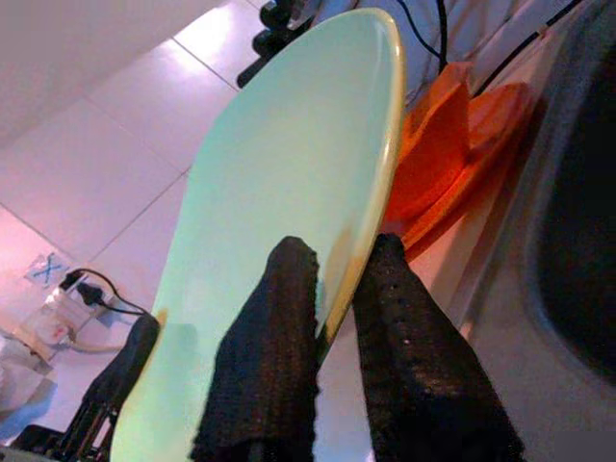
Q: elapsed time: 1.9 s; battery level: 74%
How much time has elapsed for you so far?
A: 1.9 s
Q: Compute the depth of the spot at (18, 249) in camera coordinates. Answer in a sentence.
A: The scene depth at the spot at (18, 249) is 75.5 cm.
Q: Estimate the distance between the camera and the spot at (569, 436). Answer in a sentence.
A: The camera's distance to the spot at (569, 436) comes out to 10.6 cm.
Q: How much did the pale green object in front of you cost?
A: I can't tell its price from the photo.
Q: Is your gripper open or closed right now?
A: It's mostly closed, with its fingers pinching the rim of the pale green object.
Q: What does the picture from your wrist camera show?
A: Dark gripper fingers are at the rim of a pale green, plate-like object with a yellowish edge, with an orange object behind it, some black cables and a white tiled surface.
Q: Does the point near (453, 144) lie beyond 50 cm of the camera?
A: No.
